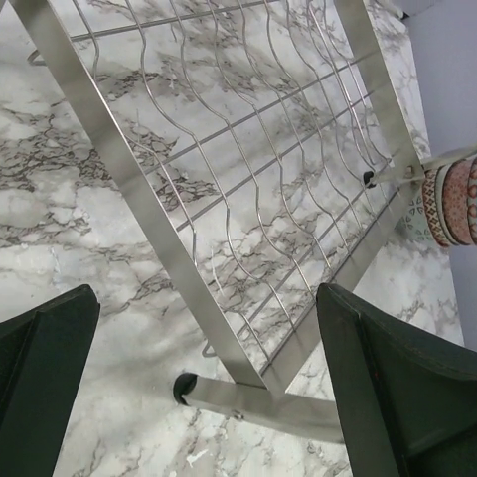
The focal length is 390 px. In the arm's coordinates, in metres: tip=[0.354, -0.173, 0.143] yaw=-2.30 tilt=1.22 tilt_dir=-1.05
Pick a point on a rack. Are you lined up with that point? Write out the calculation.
Rack: at (264, 101)
Where the gripper would land if lowered straight down: (76, 308)
Gap right in the picture ≈ 0.175 m
Gap up in the picture ≈ 0.217 m
Picture right, in the arm's axes = (cos(yaw), sin(yaw)) = (cos(-2.30), sin(-2.30)) = (-0.666, -0.746)
Picture up, in the arm's axes = (-sin(yaw), cos(yaw)) = (0.746, -0.666)
Move = gap right · picture right + gap up · picture up = 0.175 · (-0.666, -0.746) + 0.217 · (0.746, -0.666) = (0.045, -0.275) m
Target = tip + move = (0.354, -0.173) + (0.045, -0.275) = (0.399, -0.448) m
Distance to move = √(0.045² + (-0.275)²) = 0.279 m
Lined up (within 0.02 m)? 0.279 ≥ 0.02, so no
